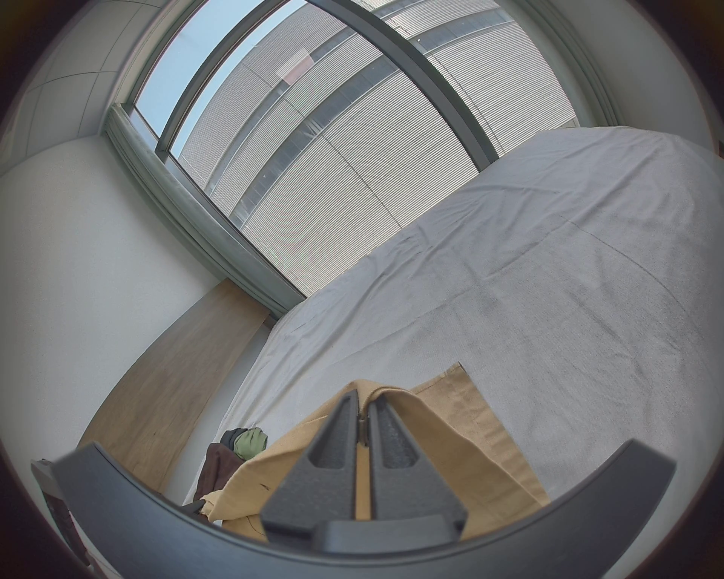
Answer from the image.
distant one of point (519,283), point (466,213): Point (466,213).
distant one of point (228,393), point (236,197): Point (236,197).
front-most of point (495,347), point (245,194): Point (495,347).
point (464,260) depth (from camera): 40 cm.
est. distance point (519,283) to point (466,213): 38 cm.
